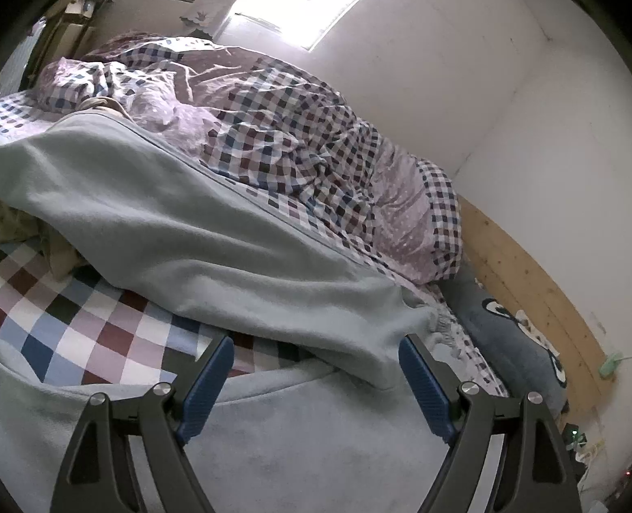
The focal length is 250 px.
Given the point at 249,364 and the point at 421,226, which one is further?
the point at 421,226

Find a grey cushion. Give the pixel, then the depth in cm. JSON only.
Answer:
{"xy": [510, 335], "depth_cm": 58.1}

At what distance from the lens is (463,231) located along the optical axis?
1161 mm

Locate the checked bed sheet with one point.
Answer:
(76, 323)

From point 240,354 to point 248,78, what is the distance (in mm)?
731

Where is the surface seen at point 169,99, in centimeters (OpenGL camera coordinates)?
(-33.8, 37.3, -42.0)

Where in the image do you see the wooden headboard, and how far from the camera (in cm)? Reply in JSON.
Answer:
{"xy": [522, 266], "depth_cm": 84.0}

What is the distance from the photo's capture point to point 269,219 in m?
0.307

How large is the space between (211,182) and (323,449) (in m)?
0.288

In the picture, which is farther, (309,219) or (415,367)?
(309,219)

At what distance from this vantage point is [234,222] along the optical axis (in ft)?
0.885

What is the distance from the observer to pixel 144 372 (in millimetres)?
119

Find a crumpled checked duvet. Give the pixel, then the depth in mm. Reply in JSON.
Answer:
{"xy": [278, 124], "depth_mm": 628}

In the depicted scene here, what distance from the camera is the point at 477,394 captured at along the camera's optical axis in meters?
0.061

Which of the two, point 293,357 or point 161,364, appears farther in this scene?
point 293,357

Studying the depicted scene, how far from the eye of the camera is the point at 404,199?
2.711 ft

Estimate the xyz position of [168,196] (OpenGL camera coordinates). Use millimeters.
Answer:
(-147, 62, -213)

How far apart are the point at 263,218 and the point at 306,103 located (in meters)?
0.576

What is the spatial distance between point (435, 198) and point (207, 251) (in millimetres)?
794

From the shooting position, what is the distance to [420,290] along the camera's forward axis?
2.362ft

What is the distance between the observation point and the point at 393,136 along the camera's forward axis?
3.944ft
